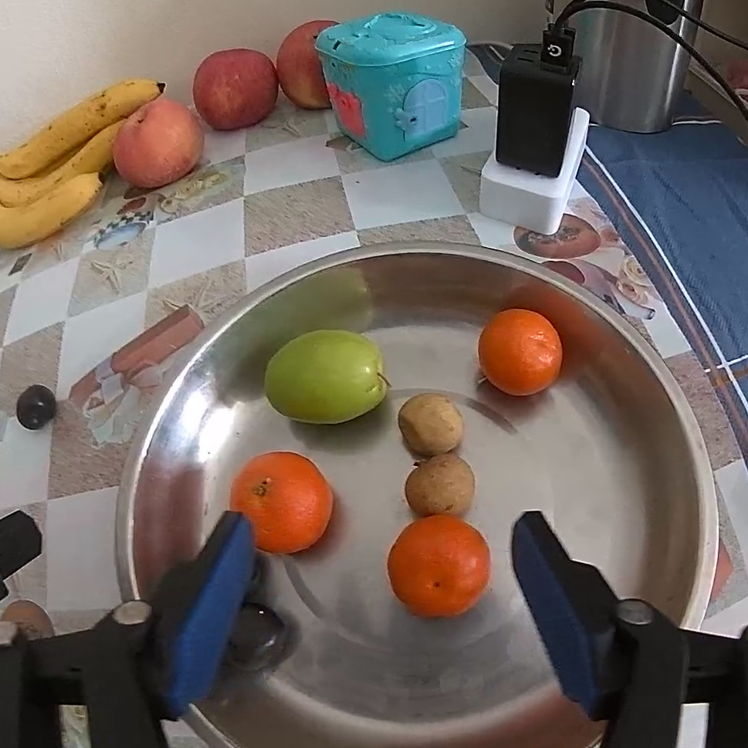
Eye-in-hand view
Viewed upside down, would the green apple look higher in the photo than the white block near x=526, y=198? yes
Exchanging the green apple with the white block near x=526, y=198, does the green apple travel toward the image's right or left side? right
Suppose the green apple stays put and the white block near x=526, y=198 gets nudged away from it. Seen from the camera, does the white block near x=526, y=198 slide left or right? right
